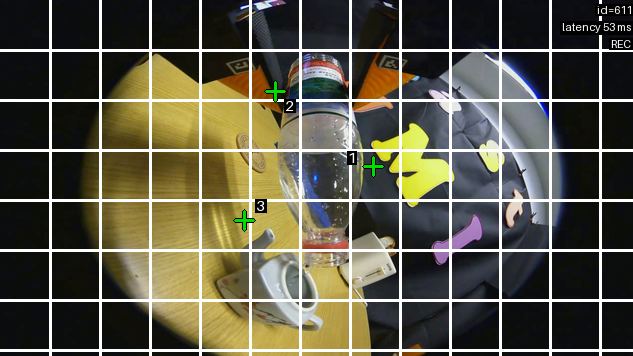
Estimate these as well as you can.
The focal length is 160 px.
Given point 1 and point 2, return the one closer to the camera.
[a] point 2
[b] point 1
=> [a]
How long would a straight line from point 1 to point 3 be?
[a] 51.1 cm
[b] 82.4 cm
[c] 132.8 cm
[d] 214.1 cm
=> [a]
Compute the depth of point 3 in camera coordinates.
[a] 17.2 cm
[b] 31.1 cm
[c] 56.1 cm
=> [a]
